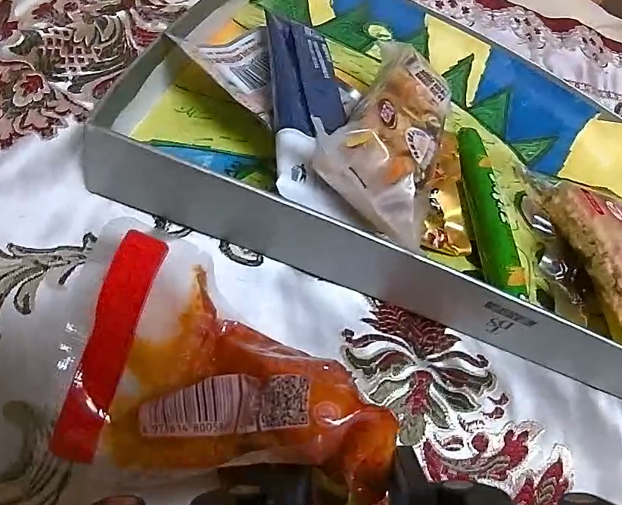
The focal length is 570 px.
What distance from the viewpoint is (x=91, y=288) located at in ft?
0.61

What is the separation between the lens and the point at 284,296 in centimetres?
21.7

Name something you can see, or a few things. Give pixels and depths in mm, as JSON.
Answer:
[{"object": "orange snack bag", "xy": [233, 409], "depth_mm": 130}]

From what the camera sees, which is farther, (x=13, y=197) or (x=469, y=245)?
(x=469, y=245)

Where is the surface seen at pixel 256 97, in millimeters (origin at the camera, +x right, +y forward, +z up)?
(-27, 267, 76)

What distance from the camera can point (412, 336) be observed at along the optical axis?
22.4 cm

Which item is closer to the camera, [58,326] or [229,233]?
[58,326]

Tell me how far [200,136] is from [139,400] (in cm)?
15.9

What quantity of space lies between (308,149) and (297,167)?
0.039 ft

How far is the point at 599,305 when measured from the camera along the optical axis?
0.846 feet

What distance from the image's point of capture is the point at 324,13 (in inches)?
14.67

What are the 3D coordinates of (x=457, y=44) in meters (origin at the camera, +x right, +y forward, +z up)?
(0.104, 0.385, 0.156)

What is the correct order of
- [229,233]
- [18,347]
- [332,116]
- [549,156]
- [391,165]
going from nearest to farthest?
[18,347] → [391,165] → [229,233] → [332,116] → [549,156]

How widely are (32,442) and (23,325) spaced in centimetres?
4.0

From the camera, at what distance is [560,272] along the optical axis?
26.8 cm

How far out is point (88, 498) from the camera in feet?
0.46

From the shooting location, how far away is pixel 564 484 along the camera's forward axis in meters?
0.21

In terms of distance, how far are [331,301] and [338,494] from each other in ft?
0.35
